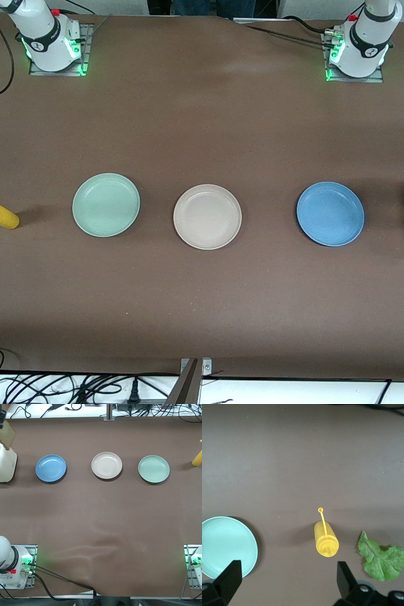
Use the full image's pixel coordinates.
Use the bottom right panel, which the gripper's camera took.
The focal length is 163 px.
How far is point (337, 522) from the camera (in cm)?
47.1
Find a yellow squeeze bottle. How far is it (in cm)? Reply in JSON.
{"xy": [325, 539], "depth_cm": 33.1}
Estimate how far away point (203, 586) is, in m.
0.11
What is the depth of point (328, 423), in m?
0.44
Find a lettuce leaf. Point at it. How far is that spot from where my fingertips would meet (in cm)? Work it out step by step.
Where the fingertips would meet: at (290, 564), depth: about 16.4 cm
Lettuce leaf: at (382, 557), depth: about 46.2 cm
Forward = object depth - fingertip depth = 46.2 - 16.4 = 29.8 cm
Right of the fingertips: about 24.3 cm
Down from the fingertips: about 8.9 cm
Total distance = sqrt(forward^2 + right^2 + down^2) = sqrt(29.8^2 + 24.3^2 + 8.9^2) = 39.5 cm
